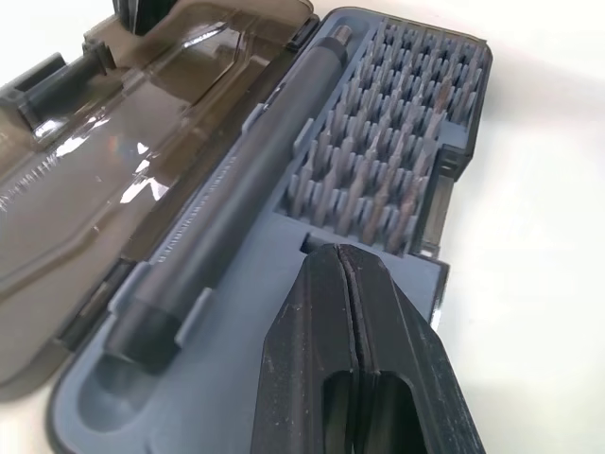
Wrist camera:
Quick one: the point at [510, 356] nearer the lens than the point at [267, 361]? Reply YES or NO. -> NO.
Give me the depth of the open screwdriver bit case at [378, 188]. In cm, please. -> 11.5cm.
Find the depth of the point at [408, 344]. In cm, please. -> 6.1cm.
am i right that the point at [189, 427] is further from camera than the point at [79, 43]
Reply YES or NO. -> NO.
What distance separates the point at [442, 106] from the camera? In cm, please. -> 13.1cm.
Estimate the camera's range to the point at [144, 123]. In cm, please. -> 15.0cm.
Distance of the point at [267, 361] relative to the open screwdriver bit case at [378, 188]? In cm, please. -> 6.9cm.
